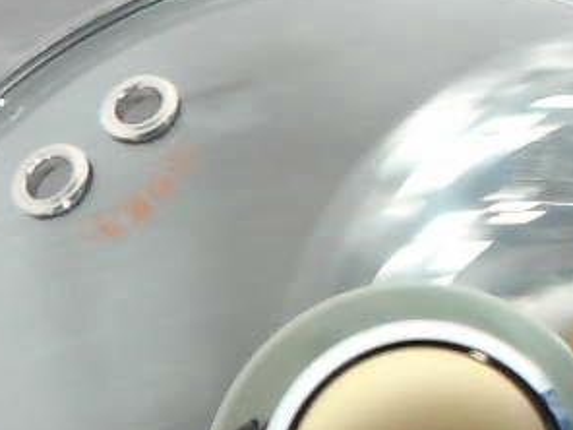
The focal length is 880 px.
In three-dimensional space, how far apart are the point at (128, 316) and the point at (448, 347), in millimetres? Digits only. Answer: 313
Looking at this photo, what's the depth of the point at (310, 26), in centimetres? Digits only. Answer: 40.6
